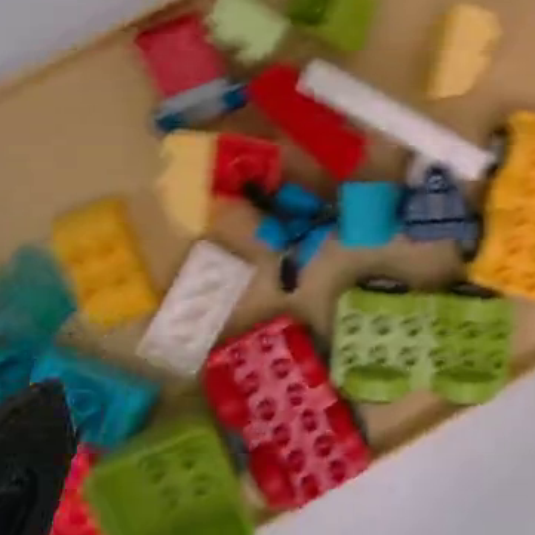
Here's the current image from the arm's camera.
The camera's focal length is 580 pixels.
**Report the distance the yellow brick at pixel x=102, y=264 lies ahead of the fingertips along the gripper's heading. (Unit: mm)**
That'd be 175 millimetres.

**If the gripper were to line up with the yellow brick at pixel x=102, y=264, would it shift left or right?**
left

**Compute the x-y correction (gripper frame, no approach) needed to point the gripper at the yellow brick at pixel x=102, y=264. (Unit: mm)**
Go 125 millimetres to the left and 85 millimetres down.

